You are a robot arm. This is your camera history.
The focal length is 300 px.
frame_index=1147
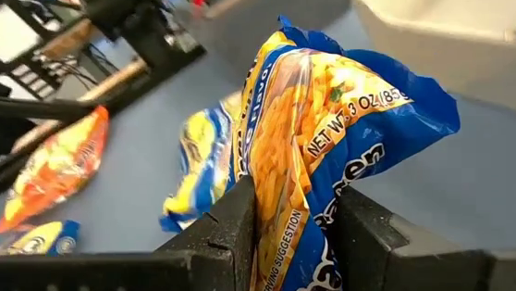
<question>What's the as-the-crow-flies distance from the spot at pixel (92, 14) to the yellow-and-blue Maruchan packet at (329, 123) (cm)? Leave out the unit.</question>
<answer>40.7</answer>
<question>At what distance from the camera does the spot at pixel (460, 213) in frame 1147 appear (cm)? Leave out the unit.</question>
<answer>15.9</answer>
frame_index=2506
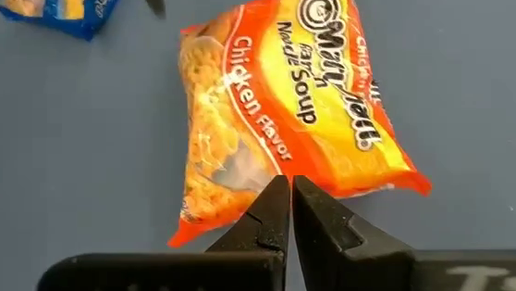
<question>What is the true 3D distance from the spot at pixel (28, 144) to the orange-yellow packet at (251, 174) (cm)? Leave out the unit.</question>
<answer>19.9</answer>
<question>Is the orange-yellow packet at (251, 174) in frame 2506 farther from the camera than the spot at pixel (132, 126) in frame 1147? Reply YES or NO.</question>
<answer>NO</answer>
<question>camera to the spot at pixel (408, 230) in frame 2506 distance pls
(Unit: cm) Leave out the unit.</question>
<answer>14.6</answer>
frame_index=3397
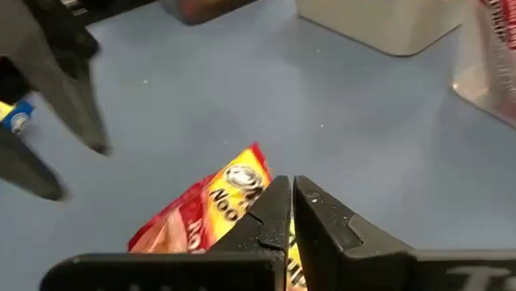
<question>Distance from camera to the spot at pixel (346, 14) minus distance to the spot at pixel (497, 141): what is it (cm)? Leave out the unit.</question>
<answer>10.2</answer>
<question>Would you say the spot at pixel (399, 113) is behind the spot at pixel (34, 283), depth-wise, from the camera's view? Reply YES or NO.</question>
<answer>YES</answer>
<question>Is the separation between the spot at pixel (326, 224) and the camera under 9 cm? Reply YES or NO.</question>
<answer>YES</answer>
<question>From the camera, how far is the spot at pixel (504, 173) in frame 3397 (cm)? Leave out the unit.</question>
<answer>20.1</answer>
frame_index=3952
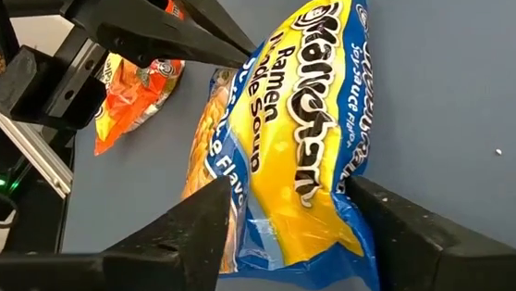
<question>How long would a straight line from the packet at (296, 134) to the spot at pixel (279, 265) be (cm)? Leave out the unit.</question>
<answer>4.3</answer>
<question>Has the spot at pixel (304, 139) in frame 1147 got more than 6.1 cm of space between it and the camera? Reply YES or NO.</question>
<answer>YES</answer>
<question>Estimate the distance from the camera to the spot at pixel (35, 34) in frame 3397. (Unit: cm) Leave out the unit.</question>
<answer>12.4</answer>
